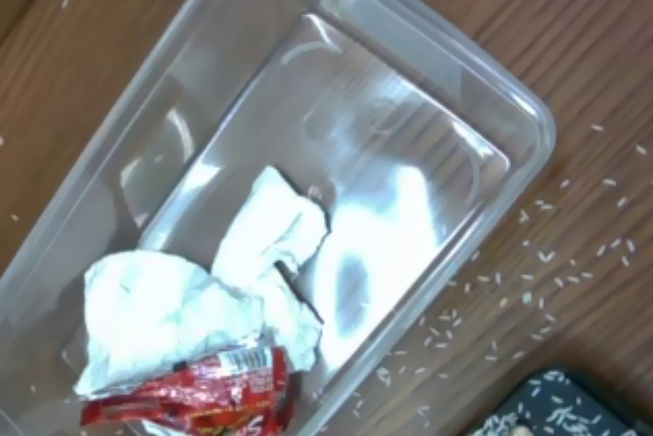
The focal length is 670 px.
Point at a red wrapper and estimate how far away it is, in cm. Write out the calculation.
Location: (218, 399)
Edge pixels: (116, 393), (284, 393)
Span in the image = 284 − 116 = 168 px
Real span ≈ 10.5 cm
Distance from the camera = focal length × real span / span in the image = 670 × 10.5 / 168 = 41.9 cm
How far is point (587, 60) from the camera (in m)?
0.365
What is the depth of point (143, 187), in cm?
44.2
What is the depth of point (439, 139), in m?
0.392
